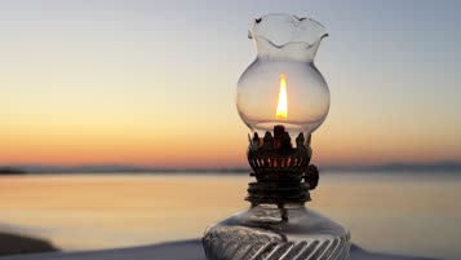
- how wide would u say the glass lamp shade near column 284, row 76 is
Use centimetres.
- about 5.1 centimetres
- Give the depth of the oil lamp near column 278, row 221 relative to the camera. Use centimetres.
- about 53.1 centimetres
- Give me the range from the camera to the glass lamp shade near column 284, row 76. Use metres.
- about 0.565 metres
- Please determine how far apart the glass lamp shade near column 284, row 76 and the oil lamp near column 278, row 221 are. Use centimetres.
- about 9.3 centimetres
